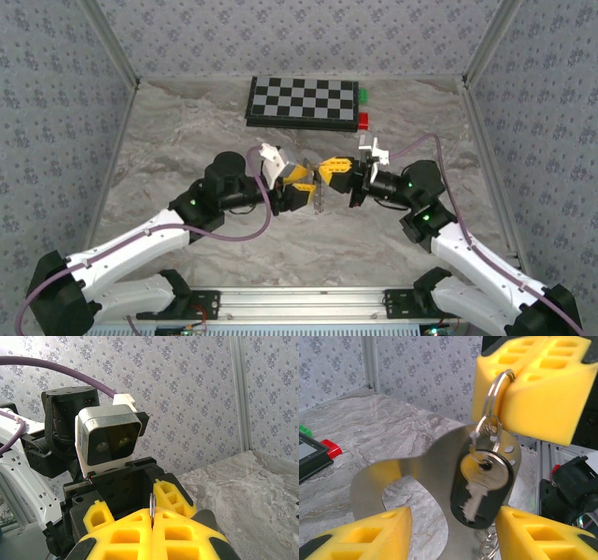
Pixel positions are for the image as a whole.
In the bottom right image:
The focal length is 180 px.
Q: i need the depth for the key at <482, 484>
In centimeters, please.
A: roughly 9 centimeters
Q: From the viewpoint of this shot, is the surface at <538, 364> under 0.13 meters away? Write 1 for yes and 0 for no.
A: 1
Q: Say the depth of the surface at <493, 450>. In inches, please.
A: roughly 3 inches
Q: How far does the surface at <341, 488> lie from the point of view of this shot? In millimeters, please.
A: roughly 382 millimeters
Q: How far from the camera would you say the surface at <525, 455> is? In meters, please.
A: roughly 0.59 meters
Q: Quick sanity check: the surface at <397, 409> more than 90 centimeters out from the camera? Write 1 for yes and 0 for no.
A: 0
